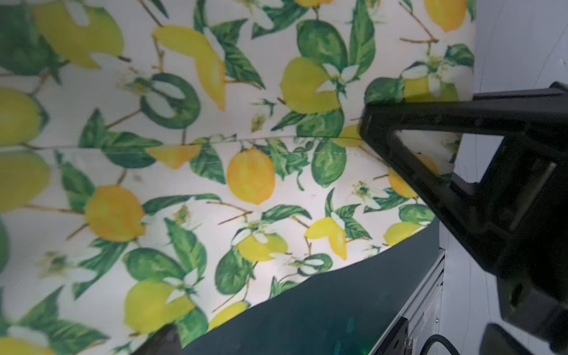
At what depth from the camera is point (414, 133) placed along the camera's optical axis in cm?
12.9

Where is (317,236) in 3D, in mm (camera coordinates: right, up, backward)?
(18, -29, -159)

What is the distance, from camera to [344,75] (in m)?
0.13

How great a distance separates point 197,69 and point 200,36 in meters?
0.01

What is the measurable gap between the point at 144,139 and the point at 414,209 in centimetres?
12.6

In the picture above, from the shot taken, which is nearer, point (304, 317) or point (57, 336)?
point (57, 336)

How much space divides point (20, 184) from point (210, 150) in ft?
0.20

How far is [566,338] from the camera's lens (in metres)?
0.09

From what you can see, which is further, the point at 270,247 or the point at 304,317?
the point at 304,317

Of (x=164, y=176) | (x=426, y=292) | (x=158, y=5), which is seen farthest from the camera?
(x=426, y=292)

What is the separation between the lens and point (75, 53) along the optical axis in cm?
11.2

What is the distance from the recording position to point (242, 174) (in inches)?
5.59

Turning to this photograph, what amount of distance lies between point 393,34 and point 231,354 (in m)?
0.21

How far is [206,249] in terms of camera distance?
14.7 centimetres

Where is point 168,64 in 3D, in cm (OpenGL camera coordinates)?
(-4.2, 3.9, -12.0)

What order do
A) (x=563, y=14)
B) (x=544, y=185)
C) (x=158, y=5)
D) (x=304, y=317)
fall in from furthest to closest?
(x=563, y=14) → (x=304, y=317) → (x=158, y=5) → (x=544, y=185)

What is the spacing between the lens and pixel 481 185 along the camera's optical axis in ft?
0.39

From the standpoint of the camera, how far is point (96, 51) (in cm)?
11.4

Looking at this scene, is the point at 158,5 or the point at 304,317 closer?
the point at 158,5

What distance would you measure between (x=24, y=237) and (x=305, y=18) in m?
0.12

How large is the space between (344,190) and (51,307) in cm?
12.3

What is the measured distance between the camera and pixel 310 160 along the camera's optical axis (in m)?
0.14

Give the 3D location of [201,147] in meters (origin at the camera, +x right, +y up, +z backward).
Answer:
(-0.034, 0.012, -0.136)
